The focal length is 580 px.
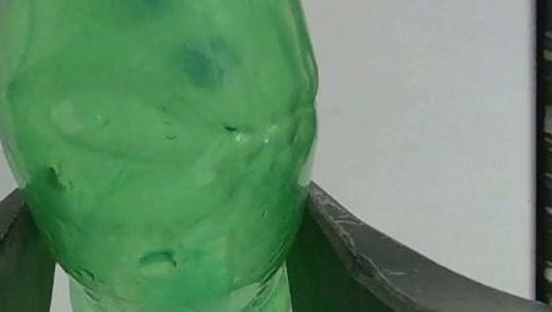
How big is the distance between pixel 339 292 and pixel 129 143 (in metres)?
0.041

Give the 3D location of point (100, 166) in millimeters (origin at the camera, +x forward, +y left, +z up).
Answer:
(88, 28, -2)

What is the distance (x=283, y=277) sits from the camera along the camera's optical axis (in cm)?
13.0

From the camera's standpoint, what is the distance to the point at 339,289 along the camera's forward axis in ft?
0.315

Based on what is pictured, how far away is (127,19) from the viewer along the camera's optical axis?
0.077 m

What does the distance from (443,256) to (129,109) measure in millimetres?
276

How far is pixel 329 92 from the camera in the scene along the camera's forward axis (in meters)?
0.334

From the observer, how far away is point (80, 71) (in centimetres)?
8.0

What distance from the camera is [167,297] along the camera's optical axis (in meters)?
0.108

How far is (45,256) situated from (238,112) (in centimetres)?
5.4

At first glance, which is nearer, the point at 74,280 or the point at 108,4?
the point at 108,4

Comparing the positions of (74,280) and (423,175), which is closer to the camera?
(74,280)

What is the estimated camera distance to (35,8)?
8.0cm

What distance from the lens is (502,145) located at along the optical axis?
0.325 meters

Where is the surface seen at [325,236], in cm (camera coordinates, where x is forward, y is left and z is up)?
(10.6, -0.8, -1.4)

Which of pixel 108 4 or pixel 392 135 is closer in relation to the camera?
pixel 108 4

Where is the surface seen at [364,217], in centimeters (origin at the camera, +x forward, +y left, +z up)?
(33.4, -4.7, -3.3)

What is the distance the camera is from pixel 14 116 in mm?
89

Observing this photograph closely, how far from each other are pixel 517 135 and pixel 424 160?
0.048 m

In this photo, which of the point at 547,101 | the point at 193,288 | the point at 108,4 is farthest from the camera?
the point at 547,101

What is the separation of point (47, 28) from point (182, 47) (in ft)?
0.066

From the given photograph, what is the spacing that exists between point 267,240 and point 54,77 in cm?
5.0

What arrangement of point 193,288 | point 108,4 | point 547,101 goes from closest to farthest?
point 108,4 < point 193,288 < point 547,101
